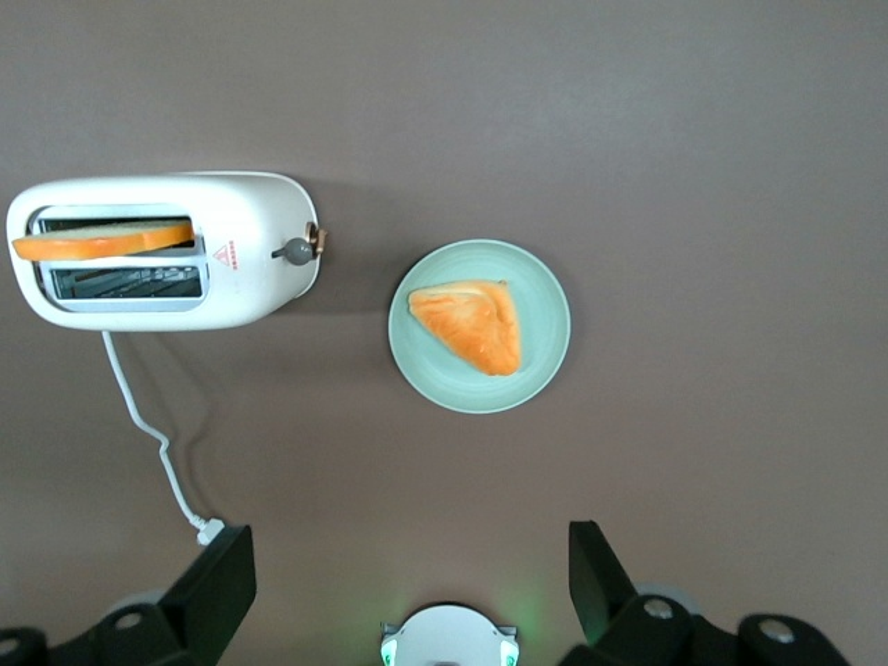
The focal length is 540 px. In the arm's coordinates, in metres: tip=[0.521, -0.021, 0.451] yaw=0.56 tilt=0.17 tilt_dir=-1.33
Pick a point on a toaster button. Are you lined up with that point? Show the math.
Toaster button: at (294, 249)
Going straight down, the gripper lands at: (464, 266)
Gap right in the picture ≈ -0.141 m
Gap up in the picture ≈ 0.039 m
Picture right, in the arm's axes = (cos(yaw), sin(yaw)) = (cos(0.56), sin(0.56)) = (0.847, 0.531)
Picture up, in the arm's axes = (-sin(yaw), cos(yaw)) = (-0.531, 0.847)
Move = gap right × picture right + gap up × picture up = -0.141 × (0.847, 0.531) + 0.039 × (-0.531, 0.847) = (-0.140, -0.042) m
Goal = tip + move = (0.521, -0.021) + (-0.140, -0.042) = (0.381, -0.063) m
Length of the move = √((-0.140)² + (-0.042)²) = 0.146 m
Lined up (within 0.02 m)? 0.146 ≥ 0.02, so no
